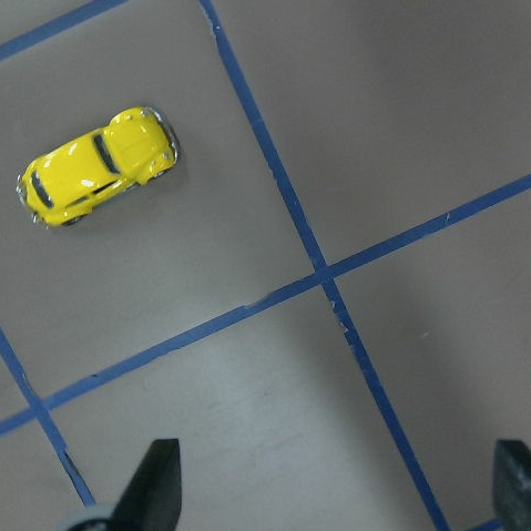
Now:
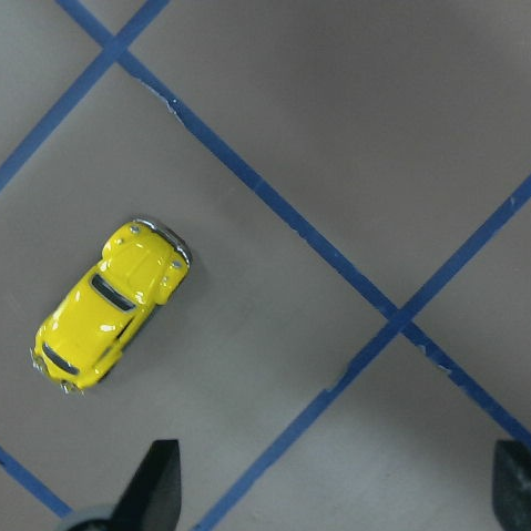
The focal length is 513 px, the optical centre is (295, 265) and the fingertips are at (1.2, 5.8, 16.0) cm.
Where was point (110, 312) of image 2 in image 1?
[97, 169]
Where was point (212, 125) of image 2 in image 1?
[240, 60]
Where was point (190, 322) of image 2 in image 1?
[157, 208]
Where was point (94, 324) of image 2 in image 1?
[79, 176]
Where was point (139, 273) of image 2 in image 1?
[133, 149]
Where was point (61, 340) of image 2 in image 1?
[48, 177]
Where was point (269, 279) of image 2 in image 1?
[234, 200]
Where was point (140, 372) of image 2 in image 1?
[99, 232]
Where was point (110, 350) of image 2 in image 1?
[84, 200]
